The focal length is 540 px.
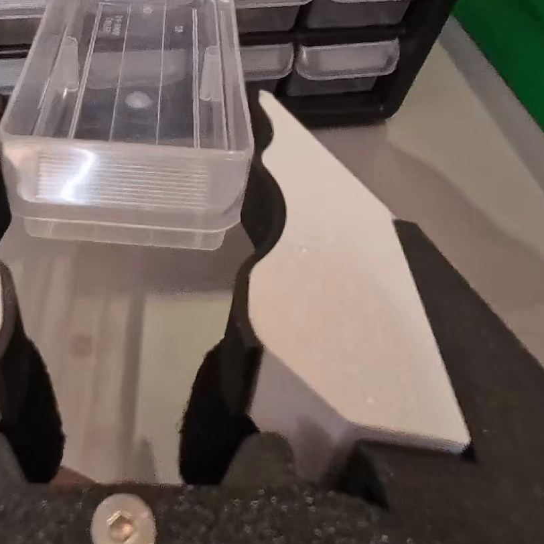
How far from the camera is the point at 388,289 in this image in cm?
8.9

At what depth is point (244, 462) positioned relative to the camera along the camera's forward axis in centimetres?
6.6

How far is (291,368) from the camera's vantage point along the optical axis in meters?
0.075

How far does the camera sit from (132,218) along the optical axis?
0.113m

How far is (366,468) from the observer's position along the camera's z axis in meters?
0.072

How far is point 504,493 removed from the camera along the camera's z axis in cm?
7.0

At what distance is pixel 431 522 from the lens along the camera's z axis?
6.6 cm

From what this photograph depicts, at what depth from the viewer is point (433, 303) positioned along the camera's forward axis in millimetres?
89
